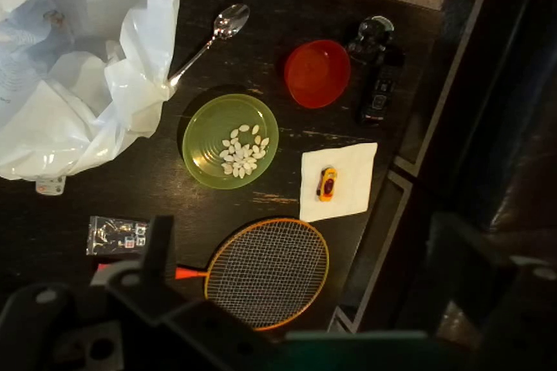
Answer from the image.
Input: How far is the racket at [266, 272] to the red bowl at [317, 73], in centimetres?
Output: It comes to 44.7 centimetres.
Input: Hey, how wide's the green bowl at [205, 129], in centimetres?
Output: Approximately 19.1 centimetres.
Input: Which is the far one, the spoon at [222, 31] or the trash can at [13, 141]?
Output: My answer is the spoon.
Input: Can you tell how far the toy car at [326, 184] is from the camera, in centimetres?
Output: 98.4 centimetres from the camera.
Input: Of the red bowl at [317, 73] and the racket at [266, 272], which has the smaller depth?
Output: Pretty sure it's the red bowl.
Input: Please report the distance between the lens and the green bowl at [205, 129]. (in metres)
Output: Around 0.858 metres.
